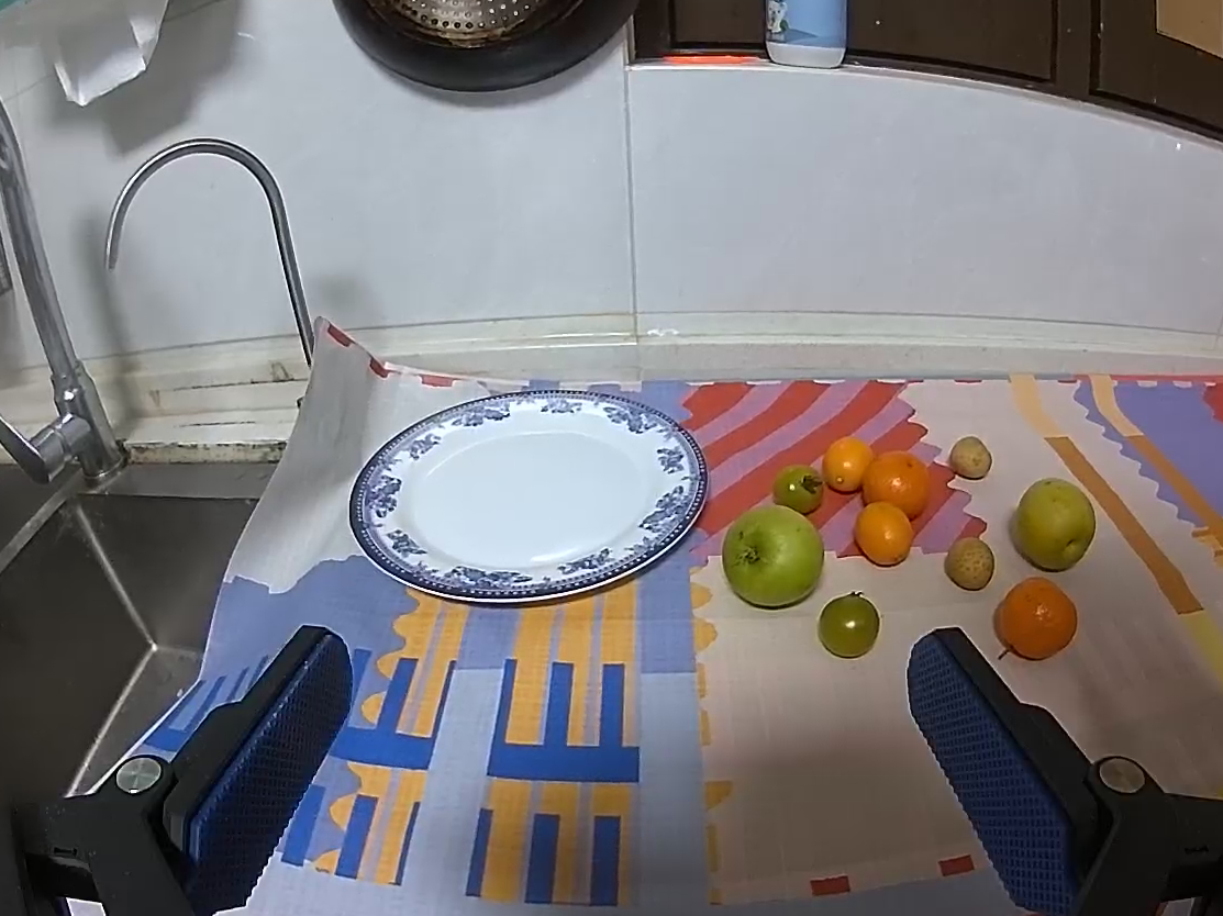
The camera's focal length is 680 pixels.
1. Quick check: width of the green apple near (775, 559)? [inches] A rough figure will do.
Somewhere near 2 inches.
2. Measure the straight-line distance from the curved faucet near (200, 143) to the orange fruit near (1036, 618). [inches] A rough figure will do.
I'd say 21 inches.
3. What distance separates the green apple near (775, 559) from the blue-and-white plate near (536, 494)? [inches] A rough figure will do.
Somewhere around 7 inches.
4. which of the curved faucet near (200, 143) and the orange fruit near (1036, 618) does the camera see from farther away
the curved faucet
